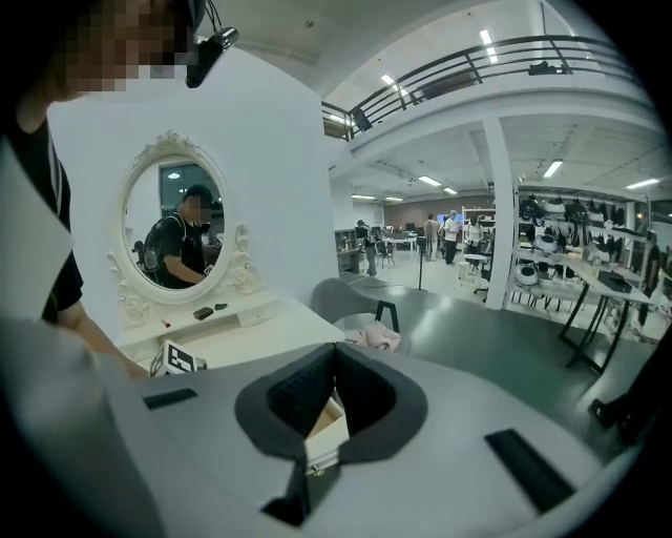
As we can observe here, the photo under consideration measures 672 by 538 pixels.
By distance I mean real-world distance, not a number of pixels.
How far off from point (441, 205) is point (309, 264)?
232.26 inches

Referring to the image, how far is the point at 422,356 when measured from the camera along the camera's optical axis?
1.250 metres

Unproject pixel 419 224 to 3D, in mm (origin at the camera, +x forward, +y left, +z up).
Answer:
(5168, -2943, 1510)

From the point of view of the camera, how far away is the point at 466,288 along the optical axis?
2724mm

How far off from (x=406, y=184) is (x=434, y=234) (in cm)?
192.0

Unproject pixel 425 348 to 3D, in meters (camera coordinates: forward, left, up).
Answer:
(1.338, -0.874, -0.794)

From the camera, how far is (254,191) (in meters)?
0.645

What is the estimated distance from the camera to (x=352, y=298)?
1.026 meters

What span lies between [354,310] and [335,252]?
15.72 inches

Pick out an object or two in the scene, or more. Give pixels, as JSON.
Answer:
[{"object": "drawer", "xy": [326, 420]}]

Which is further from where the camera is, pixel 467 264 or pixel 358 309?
pixel 467 264

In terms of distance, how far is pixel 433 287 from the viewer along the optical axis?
115.77 inches

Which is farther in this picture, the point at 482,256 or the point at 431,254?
the point at 431,254

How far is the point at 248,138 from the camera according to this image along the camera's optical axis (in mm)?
570

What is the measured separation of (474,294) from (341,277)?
2731 millimetres

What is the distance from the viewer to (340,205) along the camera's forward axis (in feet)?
14.369

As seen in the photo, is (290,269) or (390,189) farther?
(390,189)

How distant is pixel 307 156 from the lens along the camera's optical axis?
79.1cm
